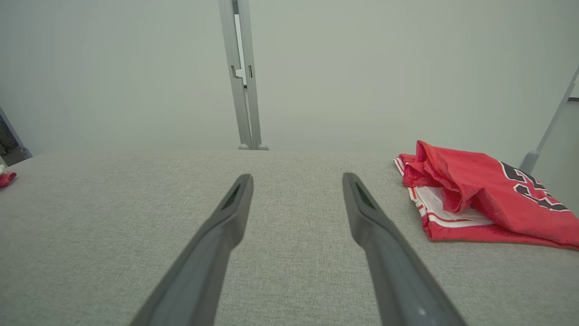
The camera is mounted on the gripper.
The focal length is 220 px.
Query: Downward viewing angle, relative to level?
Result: 29°
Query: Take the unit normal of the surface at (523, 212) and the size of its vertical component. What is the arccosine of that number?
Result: 10°
